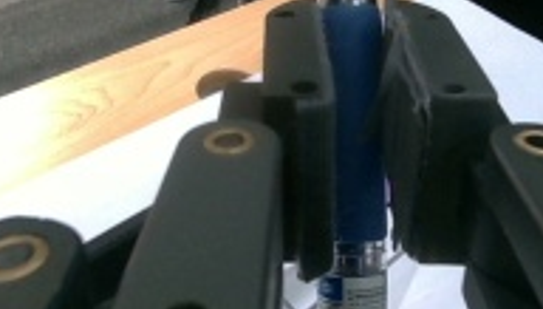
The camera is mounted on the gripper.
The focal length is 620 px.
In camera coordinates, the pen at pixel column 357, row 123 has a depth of 0.104 m.
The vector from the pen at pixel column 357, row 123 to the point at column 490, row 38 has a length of 0.453 m.
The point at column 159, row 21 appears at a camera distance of 1.623 m.
